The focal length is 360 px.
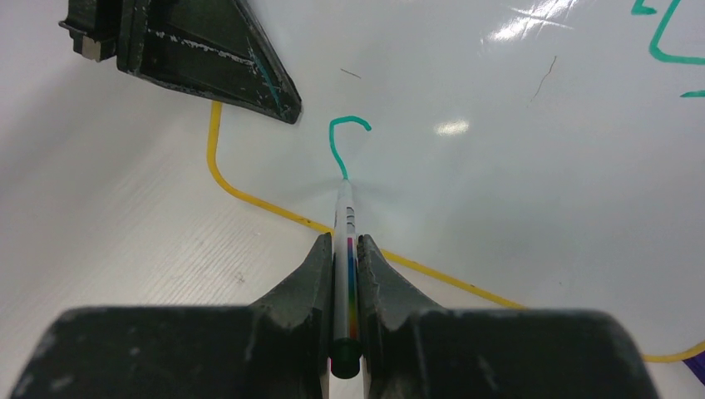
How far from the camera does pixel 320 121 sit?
203 mm

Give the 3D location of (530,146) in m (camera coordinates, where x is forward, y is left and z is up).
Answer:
(0.189, -0.095, 0.029)

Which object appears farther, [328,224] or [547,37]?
[328,224]

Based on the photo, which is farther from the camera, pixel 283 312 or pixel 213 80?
pixel 213 80

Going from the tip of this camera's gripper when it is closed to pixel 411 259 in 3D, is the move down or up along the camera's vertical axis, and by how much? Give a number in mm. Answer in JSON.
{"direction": "down", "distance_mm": 24}

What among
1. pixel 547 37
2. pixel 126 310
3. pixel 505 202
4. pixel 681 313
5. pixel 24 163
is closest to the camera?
pixel 126 310

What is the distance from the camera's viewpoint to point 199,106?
281mm

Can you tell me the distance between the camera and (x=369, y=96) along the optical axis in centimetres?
18.9

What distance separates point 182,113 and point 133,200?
0.076 m

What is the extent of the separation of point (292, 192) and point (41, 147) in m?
0.189

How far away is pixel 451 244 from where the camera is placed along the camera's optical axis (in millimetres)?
233

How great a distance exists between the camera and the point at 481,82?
17.5 centimetres

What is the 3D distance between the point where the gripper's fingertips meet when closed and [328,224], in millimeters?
98

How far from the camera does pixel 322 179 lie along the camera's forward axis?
8.92 inches

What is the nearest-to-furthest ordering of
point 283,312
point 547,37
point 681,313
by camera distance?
point 283,312
point 547,37
point 681,313

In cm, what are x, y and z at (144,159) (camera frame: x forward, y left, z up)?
(26.5, 15.3, 3.1)

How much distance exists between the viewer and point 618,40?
15.7 centimetres

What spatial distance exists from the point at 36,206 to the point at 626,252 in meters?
0.384

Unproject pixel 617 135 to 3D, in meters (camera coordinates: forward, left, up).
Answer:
(0.177, -0.133, 0.033)

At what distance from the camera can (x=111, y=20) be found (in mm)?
151

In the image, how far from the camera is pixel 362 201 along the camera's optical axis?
0.751 ft

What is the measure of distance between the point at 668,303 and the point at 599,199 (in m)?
0.097

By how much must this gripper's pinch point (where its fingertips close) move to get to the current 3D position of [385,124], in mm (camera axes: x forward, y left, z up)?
(47, -21, 59)

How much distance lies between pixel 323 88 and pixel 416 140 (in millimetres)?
58

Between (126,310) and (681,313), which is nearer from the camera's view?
(126,310)

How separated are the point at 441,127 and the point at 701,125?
0.392 ft

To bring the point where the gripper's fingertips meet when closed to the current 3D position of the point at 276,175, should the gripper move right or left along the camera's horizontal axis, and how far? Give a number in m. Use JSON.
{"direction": "left", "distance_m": 0.046}
